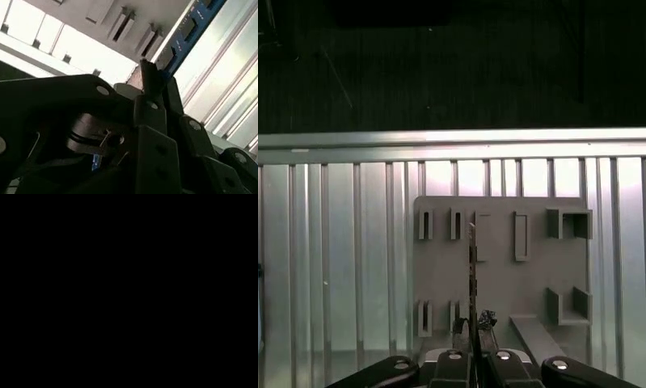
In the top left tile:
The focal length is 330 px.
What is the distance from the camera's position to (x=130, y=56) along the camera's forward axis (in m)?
0.393

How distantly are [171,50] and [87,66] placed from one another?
0.253 meters

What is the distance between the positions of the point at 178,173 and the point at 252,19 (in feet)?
1.075

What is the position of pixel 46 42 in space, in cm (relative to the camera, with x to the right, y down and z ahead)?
(-9.8, -6.5, 39.5)

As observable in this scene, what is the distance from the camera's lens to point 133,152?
93mm

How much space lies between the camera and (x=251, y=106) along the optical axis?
427mm

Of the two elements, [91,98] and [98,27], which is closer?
[91,98]

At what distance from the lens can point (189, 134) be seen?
0.125m

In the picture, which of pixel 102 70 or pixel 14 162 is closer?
pixel 14 162

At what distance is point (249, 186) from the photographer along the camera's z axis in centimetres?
11.5

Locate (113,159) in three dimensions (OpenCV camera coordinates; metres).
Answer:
(-0.005, 0.019, 0.101)

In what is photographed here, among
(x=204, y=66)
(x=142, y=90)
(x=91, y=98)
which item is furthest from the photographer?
(x=204, y=66)

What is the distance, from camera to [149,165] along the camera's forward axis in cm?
8.7

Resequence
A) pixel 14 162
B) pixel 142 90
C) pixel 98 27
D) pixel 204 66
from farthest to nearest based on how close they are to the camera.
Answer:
pixel 204 66 > pixel 98 27 > pixel 142 90 > pixel 14 162

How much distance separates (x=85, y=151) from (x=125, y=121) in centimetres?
1.7

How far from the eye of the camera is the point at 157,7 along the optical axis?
36.4 cm

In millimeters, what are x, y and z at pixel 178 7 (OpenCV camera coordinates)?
(54, -98, 363)

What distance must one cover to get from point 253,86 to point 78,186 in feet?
1.238

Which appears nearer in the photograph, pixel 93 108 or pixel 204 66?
pixel 93 108

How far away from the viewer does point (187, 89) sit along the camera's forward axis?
0.419 m

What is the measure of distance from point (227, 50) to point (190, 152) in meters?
0.303

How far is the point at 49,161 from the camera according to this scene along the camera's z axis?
0.105m

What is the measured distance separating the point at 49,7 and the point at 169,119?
10.82 inches
